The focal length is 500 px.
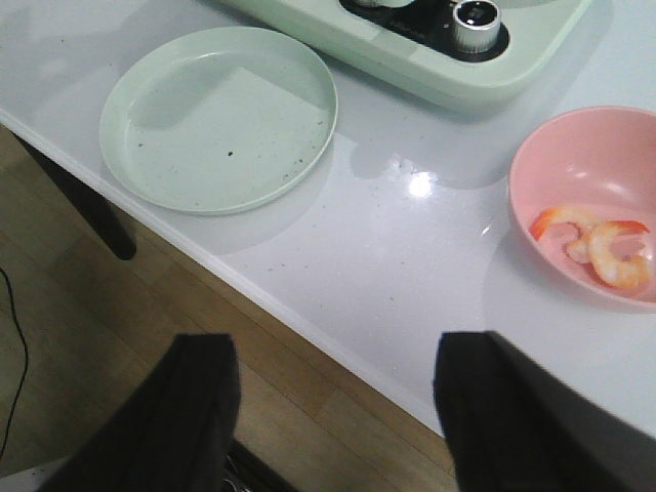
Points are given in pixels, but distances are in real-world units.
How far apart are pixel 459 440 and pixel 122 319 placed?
48.32 inches

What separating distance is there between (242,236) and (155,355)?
900 millimetres

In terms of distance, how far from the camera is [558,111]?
1.298 ft

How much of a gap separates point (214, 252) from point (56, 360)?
1014 mm

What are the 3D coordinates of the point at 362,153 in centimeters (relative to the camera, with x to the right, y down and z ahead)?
(2.9, -6.2, 38.8)

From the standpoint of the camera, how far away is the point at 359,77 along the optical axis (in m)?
0.424

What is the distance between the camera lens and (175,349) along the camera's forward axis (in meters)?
0.104

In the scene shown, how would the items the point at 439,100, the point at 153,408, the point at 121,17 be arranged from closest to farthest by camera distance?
the point at 153,408
the point at 439,100
the point at 121,17

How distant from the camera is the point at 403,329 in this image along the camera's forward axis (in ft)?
1.051

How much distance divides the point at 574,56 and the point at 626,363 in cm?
25.5

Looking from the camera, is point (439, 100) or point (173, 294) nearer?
point (439, 100)

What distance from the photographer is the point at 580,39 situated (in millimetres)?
430

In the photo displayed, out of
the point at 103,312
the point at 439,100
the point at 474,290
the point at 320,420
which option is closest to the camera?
the point at 474,290

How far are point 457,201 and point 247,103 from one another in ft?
0.613

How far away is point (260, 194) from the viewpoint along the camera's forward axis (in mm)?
370

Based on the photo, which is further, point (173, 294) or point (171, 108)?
point (173, 294)

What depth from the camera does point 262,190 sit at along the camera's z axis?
1.218 feet

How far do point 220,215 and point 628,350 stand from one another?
0.279 meters

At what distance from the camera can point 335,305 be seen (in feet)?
1.086

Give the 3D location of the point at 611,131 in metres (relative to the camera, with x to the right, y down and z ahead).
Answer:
(0.182, -0.065, 0.323)

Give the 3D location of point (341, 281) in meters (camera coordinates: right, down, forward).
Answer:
(0.011, 0.032, 0.339)

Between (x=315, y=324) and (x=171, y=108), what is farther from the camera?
(x=171, y=108)

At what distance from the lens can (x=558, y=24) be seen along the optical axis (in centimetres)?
35.7
